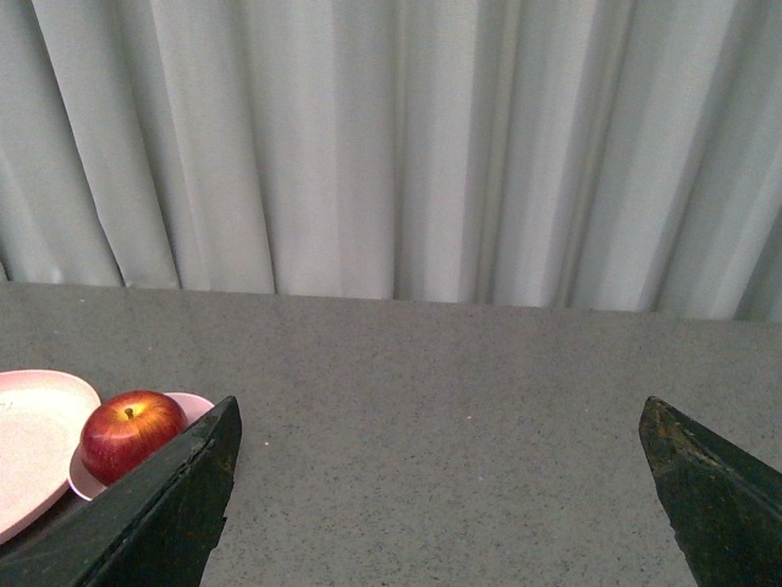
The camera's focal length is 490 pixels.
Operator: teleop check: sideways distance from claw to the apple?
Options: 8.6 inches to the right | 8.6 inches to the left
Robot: 8.6 inches to the left
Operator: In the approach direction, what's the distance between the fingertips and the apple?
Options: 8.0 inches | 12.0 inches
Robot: 8.0 inches
